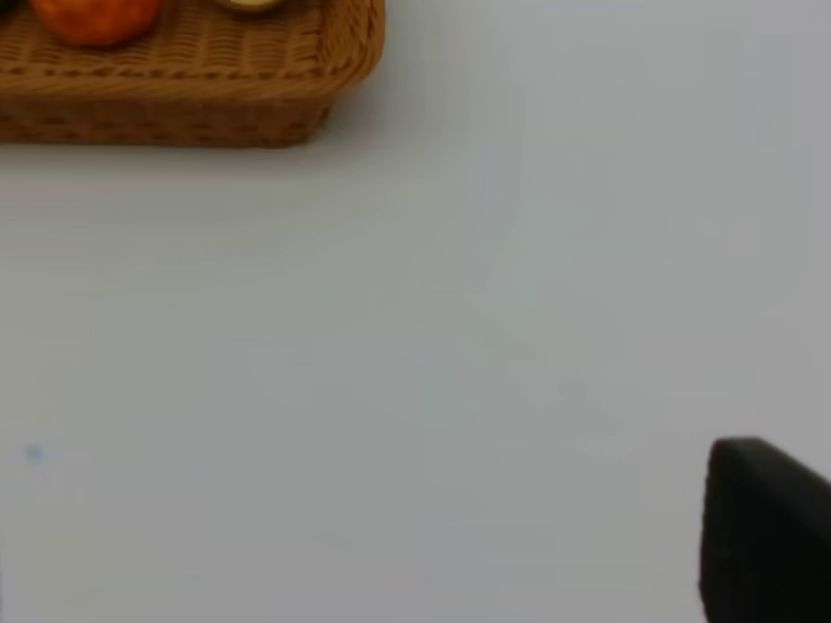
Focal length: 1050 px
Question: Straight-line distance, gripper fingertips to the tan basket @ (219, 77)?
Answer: 44.1 cm

